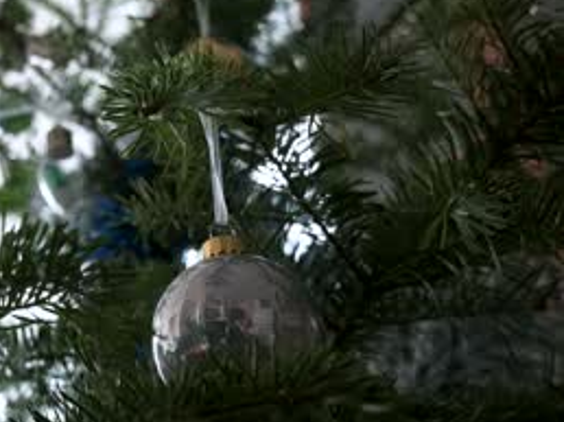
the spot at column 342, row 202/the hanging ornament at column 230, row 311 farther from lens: the spot at column 342, row 202
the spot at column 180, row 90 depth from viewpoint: 25.3 inches
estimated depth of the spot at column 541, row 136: 26.4 inches
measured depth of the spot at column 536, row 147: 26.8 inches
